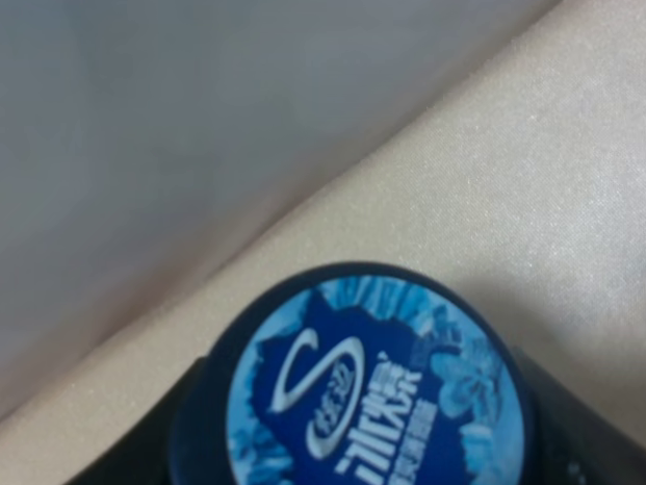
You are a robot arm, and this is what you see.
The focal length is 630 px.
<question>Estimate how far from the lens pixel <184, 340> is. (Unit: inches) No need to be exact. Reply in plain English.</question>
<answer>It's roughly 8 in from the lens.</answer>
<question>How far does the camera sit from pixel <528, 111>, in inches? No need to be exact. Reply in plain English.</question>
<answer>8 in.</answer>
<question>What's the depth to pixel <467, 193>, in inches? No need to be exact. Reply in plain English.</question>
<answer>Close to 8 in.</answer>
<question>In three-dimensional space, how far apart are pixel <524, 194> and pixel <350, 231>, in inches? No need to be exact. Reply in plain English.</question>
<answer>Around 2 in, point to point.</answer>
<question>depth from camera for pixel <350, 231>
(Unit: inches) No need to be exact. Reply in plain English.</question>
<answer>Approximately 8 in.</answer>
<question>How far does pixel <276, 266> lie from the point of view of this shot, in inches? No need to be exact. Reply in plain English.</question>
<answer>Close to 8 in.</answer>
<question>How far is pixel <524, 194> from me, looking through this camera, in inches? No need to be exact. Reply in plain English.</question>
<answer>It's 8 in away.</answer>
